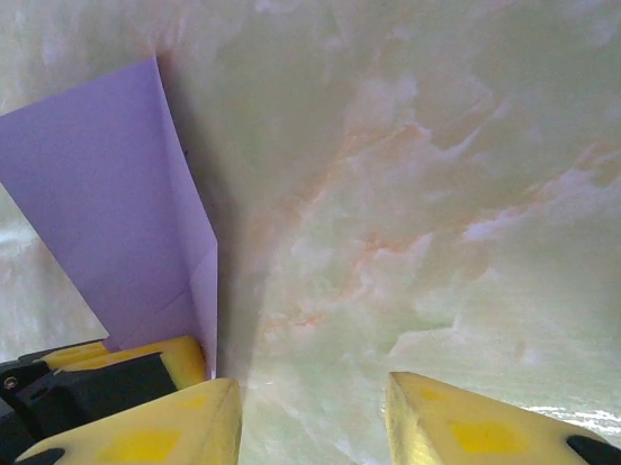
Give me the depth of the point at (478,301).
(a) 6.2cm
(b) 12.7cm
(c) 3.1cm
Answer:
(b)
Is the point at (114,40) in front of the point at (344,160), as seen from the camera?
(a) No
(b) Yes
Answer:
(a)
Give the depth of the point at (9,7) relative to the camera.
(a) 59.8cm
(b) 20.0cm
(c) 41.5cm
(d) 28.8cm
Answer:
(d)
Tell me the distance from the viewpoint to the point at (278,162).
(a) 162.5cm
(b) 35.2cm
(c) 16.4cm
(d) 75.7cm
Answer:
(c)
